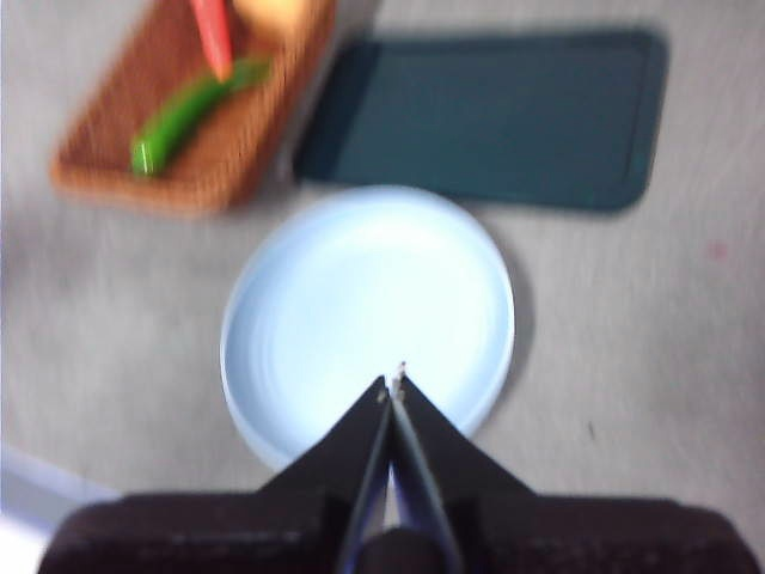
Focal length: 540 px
Going 4 inches along the direction the fingers point: short of the plate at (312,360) still? Return a boolean.
true
Exercise: find the lateral displacement from the fingertips to the plate. Answer in inches.
2.2 inches left
